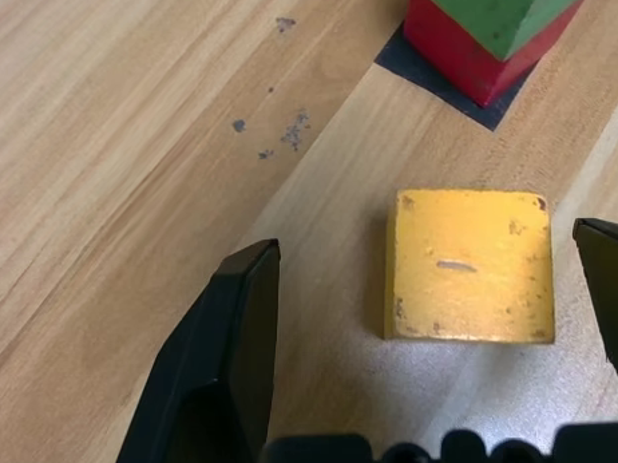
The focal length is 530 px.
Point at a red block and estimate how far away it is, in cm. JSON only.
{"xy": [480, 76], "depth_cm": 17.3}
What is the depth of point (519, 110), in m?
0.187
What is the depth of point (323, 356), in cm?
16.2
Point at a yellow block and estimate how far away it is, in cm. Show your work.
Position in the image: (468, 250)
Opposite edges: (388, 262), (551, 268)
Apparent size = sqrt((551 - 388)**2 + (268 - 262)**2) = 163 px
Actual size ~ 4.2 cm
Depth = focal length * actual size / apparent size = 530 * 4.2 / 163 = 13.7 cm
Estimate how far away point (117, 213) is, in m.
0.170
